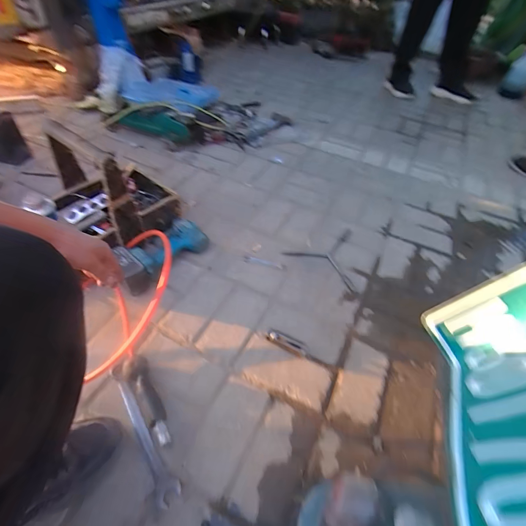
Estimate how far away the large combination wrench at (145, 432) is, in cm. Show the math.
Edges: (127, 358), (174, 496)
Physical size across the view ~ 25.6 cm
Size in the image = sqrt((174 - 127)**2 + (496 - 358)**2) = 146 px
Focal length ~ 300 px
Depth = focal length * physical size / size in the image = 300 * 25.6 / 146 = 52.6 cm
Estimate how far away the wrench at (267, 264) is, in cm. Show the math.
Edges: (243, 258), (286, 268)
Physical size across the view ~ 11.8 cm
Size in the image = sqrt((286 - 243)**2 + (268 - 258)**2) = 44 px
Depth = focal length * physical size / size in the image = 300 * 11.8 / 44 = 80.5 cm
